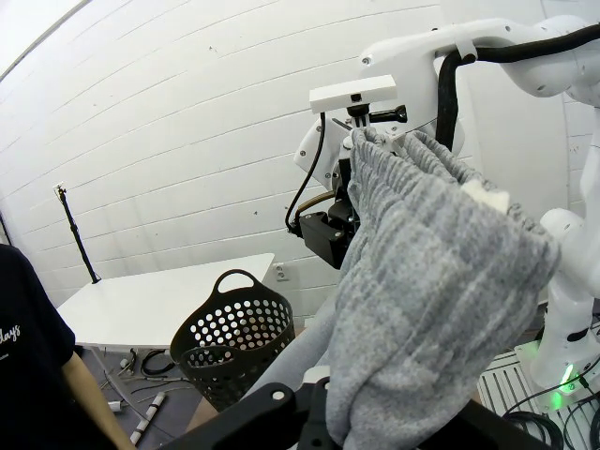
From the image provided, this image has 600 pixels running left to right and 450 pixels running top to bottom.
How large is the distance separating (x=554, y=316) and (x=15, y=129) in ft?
10.335

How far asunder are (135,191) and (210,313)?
1468 mm

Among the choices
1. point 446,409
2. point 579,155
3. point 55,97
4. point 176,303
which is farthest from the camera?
point 55,97

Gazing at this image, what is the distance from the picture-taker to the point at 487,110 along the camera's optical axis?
54.82 inches

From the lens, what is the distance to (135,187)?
1.847 m

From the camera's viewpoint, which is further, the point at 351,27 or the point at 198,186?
the point at 198,186

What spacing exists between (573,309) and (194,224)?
177.8 centimetres

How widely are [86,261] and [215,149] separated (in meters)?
0.998

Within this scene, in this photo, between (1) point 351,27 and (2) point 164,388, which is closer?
(1) point 351,27

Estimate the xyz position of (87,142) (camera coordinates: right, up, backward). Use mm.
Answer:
(-1339, 556, -1810)

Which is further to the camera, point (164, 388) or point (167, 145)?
point (164, 388)

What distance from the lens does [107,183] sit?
6.154 ft

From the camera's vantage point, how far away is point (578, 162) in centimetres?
135.9

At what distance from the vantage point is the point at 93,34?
61.81 inches

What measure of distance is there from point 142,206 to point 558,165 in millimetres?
2358

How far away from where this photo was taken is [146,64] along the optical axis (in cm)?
161.7

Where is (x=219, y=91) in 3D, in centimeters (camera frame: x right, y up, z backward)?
(-40.8, 71.4, -161.8)

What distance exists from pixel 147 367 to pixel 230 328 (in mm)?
2066

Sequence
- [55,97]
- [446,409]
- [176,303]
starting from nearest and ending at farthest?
[446,409], [176,303], [55,97]

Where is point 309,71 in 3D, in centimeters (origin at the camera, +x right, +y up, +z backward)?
(5.3, 77.0, -153.0)

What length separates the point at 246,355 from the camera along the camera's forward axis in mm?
510

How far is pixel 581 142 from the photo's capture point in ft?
4.334

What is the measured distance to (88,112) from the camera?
5.734 feet
